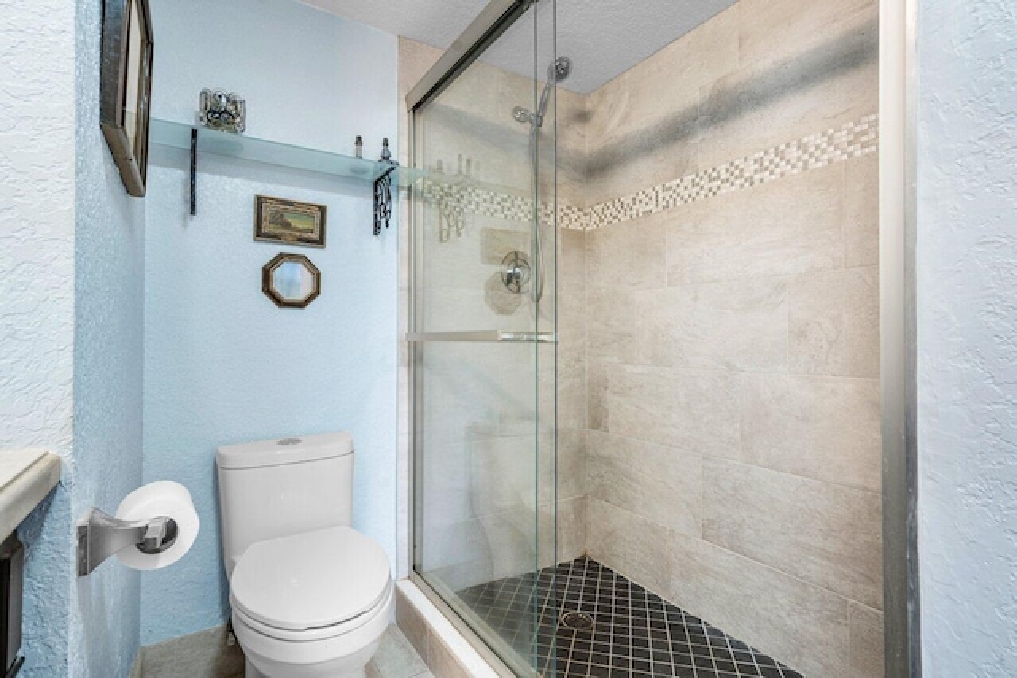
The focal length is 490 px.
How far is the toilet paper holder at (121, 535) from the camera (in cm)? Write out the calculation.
Endpoints: (76, 557), (177, 525)
Actual span ≈ 14.5 cm
Span in pixels = √((177 - 76)² + (557 - 525)²) = 106 px
Depth = focal length × actual span / span in pixels = 490 × 14.5 / 106 = 67.0 cm
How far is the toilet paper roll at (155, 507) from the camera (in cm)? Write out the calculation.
Endpoints: (156, 480), (156, 570)
Actual span ≈ 13.4 cm
Span in pixels = 570 - 480 = 90 px
Depth = focal length × actual span / span in pixels = 490 × 13.4 / 90 = 73.0 cm
